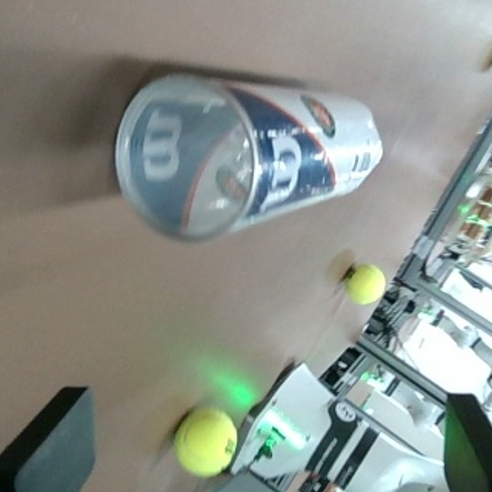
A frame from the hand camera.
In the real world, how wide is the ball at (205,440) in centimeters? Best guess: 6.5 centimeters.
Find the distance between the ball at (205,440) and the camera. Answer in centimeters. I'd estimate 62.4 centimeters.
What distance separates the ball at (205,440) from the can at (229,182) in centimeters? Somewhere around 44.3 centimeters.
